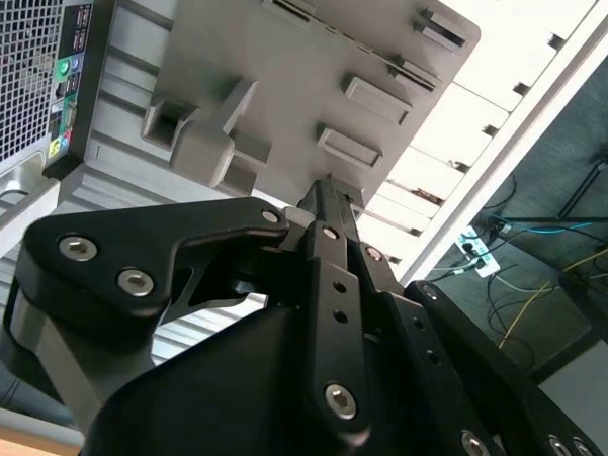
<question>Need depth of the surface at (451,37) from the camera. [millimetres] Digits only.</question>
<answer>288</answer>
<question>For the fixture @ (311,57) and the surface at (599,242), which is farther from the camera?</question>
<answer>surface at (599,242)</answer>
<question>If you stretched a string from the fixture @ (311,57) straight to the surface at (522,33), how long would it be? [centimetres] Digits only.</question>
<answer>16.6</answer>
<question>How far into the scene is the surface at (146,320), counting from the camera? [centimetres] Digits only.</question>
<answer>7.0</answer>
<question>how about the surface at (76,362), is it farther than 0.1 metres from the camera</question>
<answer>No</answer>
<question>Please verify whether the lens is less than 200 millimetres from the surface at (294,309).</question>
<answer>Yes</answer>
